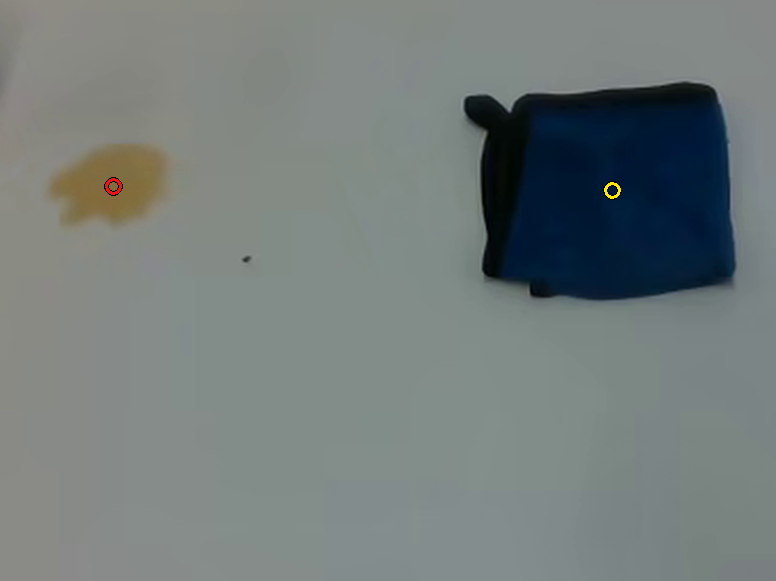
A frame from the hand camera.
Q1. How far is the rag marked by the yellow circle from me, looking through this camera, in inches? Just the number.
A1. 23.1

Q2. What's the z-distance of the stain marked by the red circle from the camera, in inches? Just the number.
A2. 24.5

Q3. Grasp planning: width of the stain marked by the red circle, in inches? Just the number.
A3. 2.3

